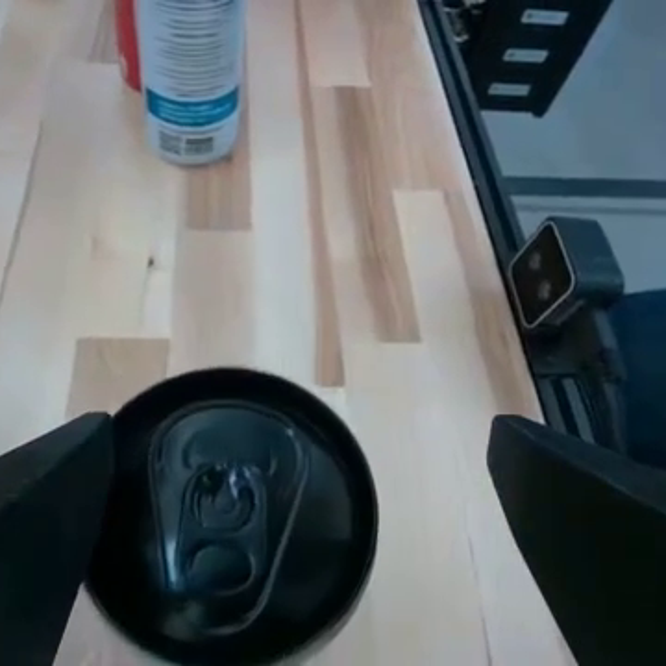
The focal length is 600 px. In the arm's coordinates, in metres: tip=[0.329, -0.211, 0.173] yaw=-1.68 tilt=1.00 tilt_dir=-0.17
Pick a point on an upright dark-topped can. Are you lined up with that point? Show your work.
Upright dark-topped can: pixel (239, 513)
Spot straight below the gripper: (286, 483)
Gap right in the image ~ -0.009 m
Gap up in the image ~ -0.007 m
Image right, in the arm's axes = (cos(yaw), sin(yaw)) = (cos(-1.68), sin(-1.68)) = (-0.109, -0.994)
Image up, in the arm's axes = (-sin(yaw), cos(yaw)) = (0.994, -0.109)
Move = gap right * image right + gap up * image up = -0.009 * (-0.109, -0.994) + (-0.007) * (0.994, -0.109) = (-0.006, 0.010) m
Target = tip + move = (0.329, -0.211) + (-0.006, 0.010) = (0.323, -0.201) m
Distance to move = sqrt((-0.006)**2 + 0.010**2) = 0.012 m
Lined up (within 0.02 m)? 0.012 < 0.02, so yes
